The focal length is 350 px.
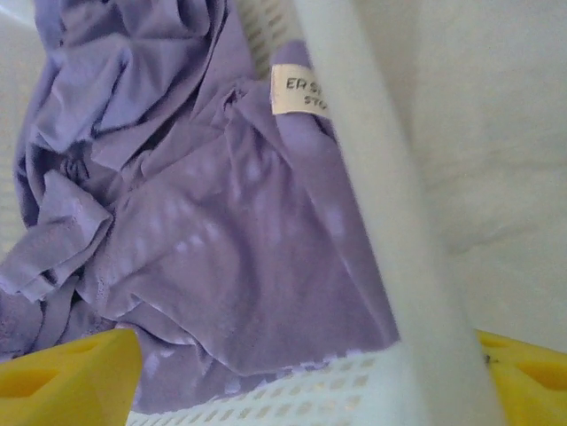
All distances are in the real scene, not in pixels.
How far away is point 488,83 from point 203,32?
16.0 centimetres

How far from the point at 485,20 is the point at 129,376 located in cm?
19.8

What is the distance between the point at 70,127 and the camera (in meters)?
0.203

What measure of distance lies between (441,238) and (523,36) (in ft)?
0.307

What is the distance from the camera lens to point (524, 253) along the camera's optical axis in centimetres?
14.4

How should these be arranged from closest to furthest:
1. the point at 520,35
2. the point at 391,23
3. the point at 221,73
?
the point at 520,35, the point at 391,23, the point at 221,73

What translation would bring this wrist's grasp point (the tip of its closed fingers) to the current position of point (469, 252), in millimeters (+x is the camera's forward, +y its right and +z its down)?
(62, 83, -18)

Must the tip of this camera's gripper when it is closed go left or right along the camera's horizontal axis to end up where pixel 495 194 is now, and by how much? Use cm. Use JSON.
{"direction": "right", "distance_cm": 9.3}

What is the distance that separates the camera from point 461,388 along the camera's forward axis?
79 millimetres

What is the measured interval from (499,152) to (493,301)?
0.065 m

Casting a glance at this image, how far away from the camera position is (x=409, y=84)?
0.173 m

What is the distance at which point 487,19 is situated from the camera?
0.157m

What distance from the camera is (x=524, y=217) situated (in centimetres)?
14.5

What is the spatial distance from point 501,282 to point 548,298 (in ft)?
0.055

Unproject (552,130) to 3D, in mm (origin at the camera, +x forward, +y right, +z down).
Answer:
(142, 112, -35)

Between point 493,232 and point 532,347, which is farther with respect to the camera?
point 493,232

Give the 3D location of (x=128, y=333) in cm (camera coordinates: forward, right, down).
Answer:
(8.9, -3.9, 3.1)

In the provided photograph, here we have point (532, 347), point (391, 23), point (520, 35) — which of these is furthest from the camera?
point (391, 23)

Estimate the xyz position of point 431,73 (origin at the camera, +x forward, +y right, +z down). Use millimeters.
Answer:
(168, 74, -68)

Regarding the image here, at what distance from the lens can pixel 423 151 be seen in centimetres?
16.8

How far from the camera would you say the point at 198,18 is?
21.1cm

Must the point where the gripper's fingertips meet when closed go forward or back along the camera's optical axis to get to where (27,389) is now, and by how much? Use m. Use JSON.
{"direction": "back", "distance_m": 0.021}

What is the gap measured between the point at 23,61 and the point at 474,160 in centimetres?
48.5

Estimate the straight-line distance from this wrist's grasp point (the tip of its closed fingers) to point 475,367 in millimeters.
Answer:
45

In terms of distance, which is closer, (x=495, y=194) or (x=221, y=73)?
(x=495, y=194)

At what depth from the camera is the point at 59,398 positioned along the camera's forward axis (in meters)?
0.062

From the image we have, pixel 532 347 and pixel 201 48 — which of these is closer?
pixel 532 347
